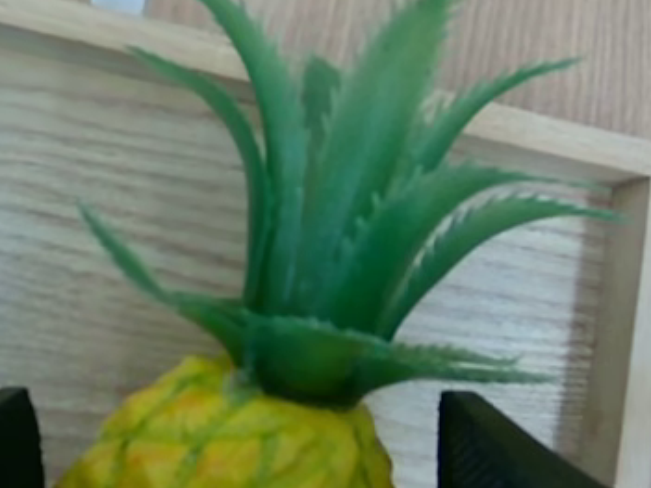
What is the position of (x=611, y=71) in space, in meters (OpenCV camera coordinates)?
(0.073, -0.044, 0.184)

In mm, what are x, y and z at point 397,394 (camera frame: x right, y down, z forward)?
(16, 33, 160)

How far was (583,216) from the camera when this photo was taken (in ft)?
0.557

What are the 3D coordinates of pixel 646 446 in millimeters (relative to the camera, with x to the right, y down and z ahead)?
(67, 42, 152)

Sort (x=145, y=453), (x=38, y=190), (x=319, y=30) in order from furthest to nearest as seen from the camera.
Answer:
(x=319, y=30), (x=38, y=190), (x=145, y=453)

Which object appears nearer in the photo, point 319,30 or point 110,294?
point 110,294

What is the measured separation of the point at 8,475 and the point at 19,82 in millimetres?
85

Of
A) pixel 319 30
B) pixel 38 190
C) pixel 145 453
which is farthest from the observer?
pixel 319 30

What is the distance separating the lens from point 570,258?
0.169 meters

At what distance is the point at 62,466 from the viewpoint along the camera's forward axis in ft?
0.483

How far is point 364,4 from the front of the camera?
0.574 ft

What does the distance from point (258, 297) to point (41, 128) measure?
0.252 feet

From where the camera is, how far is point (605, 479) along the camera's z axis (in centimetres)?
15.4

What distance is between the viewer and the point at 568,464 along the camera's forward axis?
87 mm

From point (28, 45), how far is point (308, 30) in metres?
0.064

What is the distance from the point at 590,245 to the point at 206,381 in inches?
4.15

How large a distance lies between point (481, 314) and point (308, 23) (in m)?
0.080

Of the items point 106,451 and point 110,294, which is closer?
point 106,451

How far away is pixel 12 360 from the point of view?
14.7 centimetres

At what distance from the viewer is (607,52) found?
184 millimetres

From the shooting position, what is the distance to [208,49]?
0.144 metres

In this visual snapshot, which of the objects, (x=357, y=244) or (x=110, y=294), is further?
(x=110, y=294)

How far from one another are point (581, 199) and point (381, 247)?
0.088m
